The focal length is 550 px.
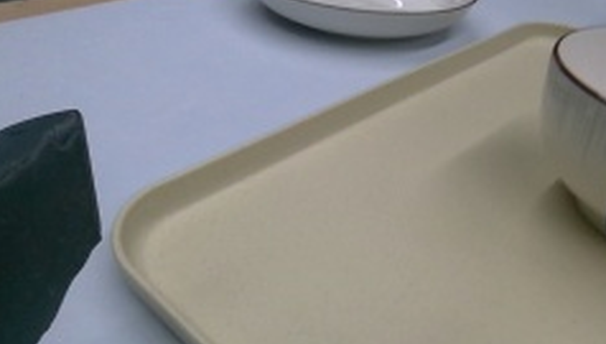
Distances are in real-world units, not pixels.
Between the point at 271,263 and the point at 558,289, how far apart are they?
104 millimetres

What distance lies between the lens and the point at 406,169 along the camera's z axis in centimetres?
25.5

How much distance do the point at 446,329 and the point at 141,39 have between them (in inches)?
10.95

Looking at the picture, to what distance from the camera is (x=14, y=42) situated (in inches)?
13.65

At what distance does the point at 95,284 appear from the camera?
0.616ft

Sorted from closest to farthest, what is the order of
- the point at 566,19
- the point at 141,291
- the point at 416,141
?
the point at 141,291 < the point at 416,141 < the point at 566,19

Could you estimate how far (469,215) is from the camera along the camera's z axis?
230mm

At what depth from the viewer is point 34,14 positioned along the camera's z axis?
17.40 inches

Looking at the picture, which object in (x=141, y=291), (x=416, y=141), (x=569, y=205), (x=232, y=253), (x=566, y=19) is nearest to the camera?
(x=141, y=291)

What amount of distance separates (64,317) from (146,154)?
96mm

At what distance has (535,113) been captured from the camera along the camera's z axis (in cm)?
31.3

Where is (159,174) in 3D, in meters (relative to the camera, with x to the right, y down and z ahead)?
(-0.062, 0.001, 0.241)

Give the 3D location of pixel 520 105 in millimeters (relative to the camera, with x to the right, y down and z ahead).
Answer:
(128, -39, 320)

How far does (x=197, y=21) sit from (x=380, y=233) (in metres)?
0.25

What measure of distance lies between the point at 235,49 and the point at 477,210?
0.20 m

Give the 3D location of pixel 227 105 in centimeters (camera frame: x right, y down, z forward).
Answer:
(-4.0, -3.6, 29.9)

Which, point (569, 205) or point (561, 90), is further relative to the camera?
point (569, 205)

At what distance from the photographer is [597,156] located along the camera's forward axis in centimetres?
19.2

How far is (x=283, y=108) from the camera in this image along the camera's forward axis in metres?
0.30

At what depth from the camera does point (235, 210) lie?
0.726ft

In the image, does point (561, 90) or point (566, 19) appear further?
point (566, 19)

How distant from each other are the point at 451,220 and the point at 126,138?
15.4 centimetres

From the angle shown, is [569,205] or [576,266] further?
[569,205]
